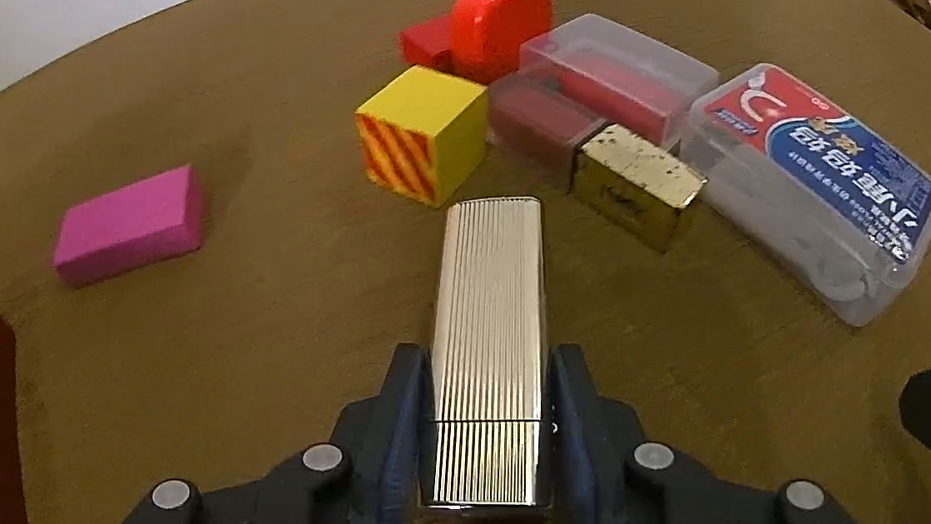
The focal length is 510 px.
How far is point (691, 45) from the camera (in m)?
0.23
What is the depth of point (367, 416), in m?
0.10
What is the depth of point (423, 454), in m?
0.10
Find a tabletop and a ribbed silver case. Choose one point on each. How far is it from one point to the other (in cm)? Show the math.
Tabletop: at (244, 373), depth ~ 12.3 cm
Ribbed silver case: at (489, 331), depth ~ 11.1 cm
Difference across the image ~ 6.8 cm
Depth difference = 12.3 - 11.1 = 1.2 cm
Distance = sqrt(difference across the image**2 + depth difference**2) = sqrt(6.8**2 + 1.2**2) = 6.9 cm
